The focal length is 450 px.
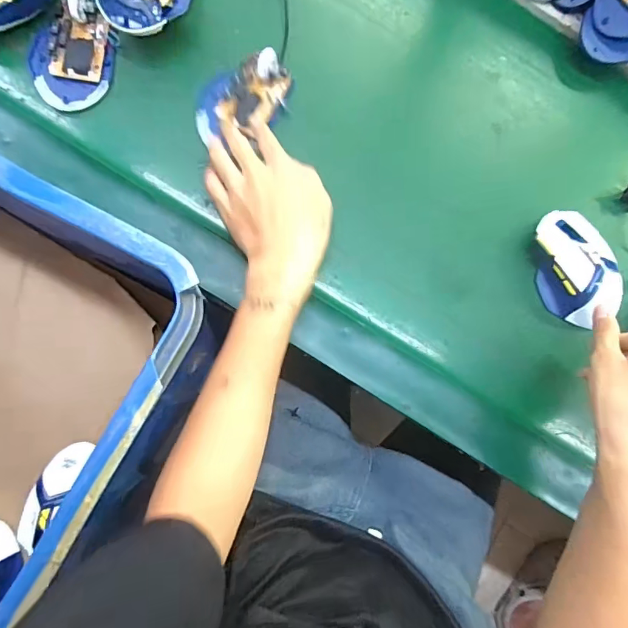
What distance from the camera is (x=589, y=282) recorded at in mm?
412

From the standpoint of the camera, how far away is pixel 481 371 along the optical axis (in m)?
0.433

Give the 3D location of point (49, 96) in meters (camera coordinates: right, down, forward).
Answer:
(-0.246, -0.204, 0.431)

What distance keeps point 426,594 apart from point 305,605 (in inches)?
5.16

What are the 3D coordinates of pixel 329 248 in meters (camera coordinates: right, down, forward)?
(0.017, -0.064, 0.438)

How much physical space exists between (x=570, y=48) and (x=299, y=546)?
0.595 metres

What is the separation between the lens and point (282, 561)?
419 millimetres

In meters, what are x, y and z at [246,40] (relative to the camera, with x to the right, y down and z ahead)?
(-0.066, -0.276, 0.456)

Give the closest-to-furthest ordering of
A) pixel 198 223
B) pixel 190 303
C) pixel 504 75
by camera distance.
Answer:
pixel 190 303
pixel 198 223
pixel 504 75

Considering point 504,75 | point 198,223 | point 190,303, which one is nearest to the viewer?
point 190,303

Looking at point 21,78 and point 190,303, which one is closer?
point 190,303

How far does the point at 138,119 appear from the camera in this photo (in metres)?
0.438

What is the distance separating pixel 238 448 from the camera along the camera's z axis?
0.354 meters

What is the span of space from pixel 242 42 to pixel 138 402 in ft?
1.194

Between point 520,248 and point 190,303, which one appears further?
point 520,248

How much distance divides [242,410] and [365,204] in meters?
0.236

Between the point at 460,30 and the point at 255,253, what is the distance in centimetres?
33.6

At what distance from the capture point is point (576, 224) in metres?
0.433

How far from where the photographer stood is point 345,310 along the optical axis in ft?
1.386

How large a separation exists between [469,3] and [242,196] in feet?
1.119

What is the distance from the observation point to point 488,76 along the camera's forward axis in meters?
0.470

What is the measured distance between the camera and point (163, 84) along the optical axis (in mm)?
445

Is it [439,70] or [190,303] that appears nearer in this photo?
[190,303]
